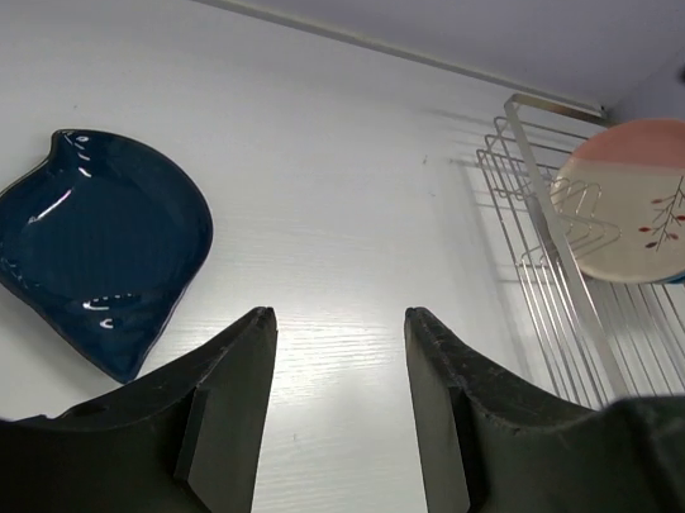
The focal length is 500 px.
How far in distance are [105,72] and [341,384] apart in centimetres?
37.2

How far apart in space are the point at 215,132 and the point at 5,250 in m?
0.23

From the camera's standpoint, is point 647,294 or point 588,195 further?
point 647,294

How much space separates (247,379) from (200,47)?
531 millimetres

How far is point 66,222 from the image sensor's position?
38.2cm

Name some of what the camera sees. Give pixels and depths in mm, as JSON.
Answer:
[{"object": "dark blue plate", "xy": [96, 245], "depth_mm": 383}]

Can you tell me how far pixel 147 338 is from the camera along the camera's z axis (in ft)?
1.17

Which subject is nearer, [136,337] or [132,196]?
[136,337]

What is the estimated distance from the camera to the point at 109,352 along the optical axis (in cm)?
34.2

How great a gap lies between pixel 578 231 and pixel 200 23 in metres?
0.52

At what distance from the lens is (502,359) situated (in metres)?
0.52

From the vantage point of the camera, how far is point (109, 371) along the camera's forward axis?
1.107ft

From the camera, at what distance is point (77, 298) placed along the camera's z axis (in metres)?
0.36

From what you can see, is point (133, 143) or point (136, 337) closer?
point (136, 337)

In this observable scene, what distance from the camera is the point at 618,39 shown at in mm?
805

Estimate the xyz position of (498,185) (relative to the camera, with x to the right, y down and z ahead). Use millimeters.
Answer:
(212, -96, 667)

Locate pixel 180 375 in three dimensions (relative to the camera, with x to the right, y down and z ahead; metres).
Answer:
(-0.030, 0.022, 0.092)

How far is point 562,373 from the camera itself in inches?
21.70
